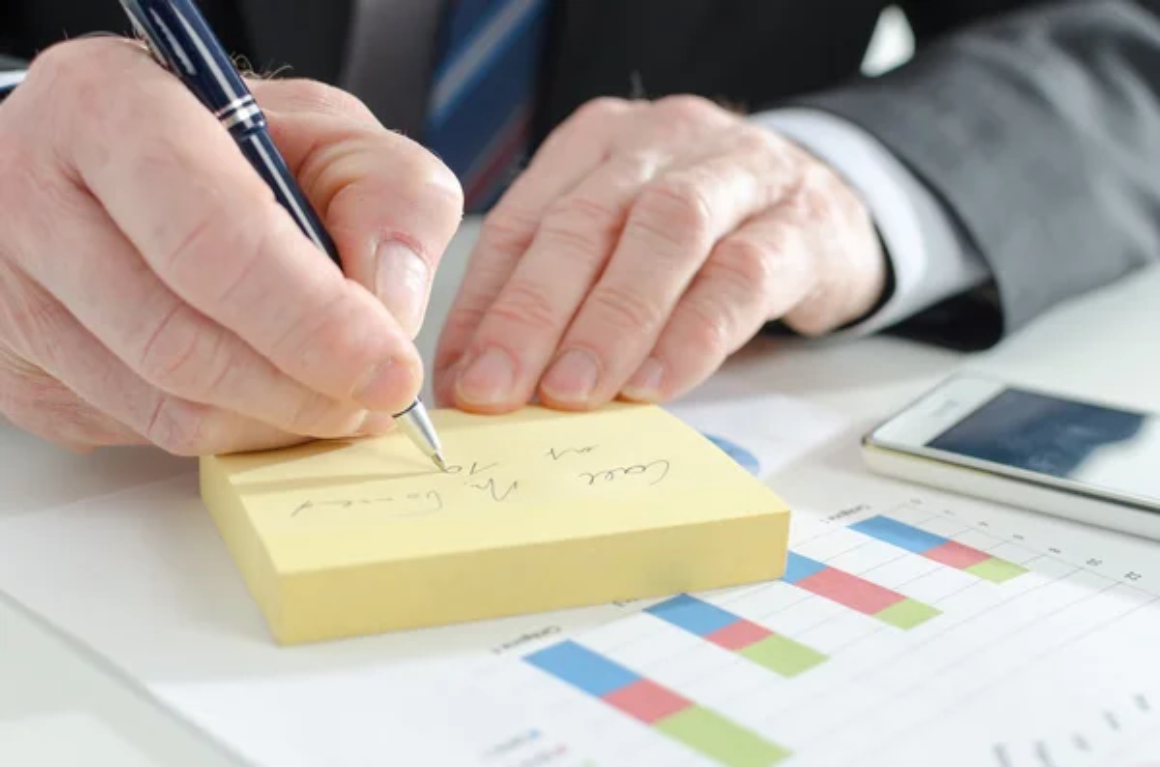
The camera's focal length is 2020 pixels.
how far is the yellow sticky note at (492, 520) from the spot at pixel (258, 313) in real life Answer: roughly 6.0cm
How far off is the spot at pixel (269, 358) from the spot at pixel (488, 530)? Answer: roughly 5.5cm
what depth is the yellow sticky note at Answer: roughly 39.3cm
Looking at this photo, what's the depth of the spot at pixel (488, 530)? Answer: roughly 39.0cm
Please report the distance between the lens and the spot at pixel (258, 313). Answer: roughly 38.9cm
